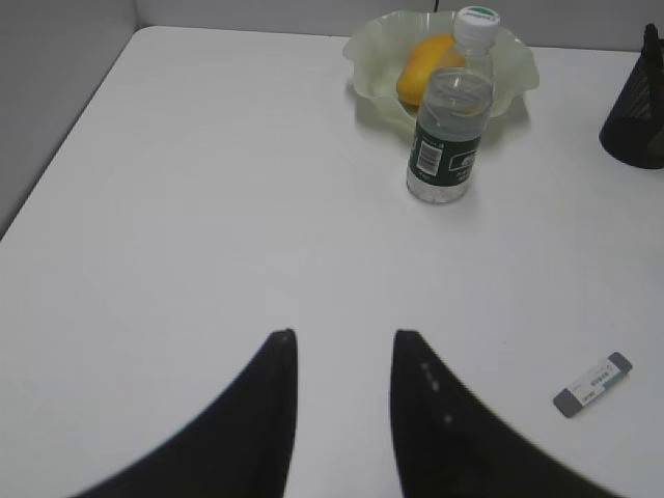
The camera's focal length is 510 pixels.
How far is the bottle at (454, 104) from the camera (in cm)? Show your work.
Actual size ≈ 5.5 cm
Edges: (424, 95), (489, 114)
Size in pixels = √((489 − 424)² + (114 − 95)²) = 68 px
Distance from the camera = focal length × actual size / size in pixels = 510 × 5.5 / 68 = 41.2 cm
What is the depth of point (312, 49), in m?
0.666
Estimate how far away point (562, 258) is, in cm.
44.7
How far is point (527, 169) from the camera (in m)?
0.523
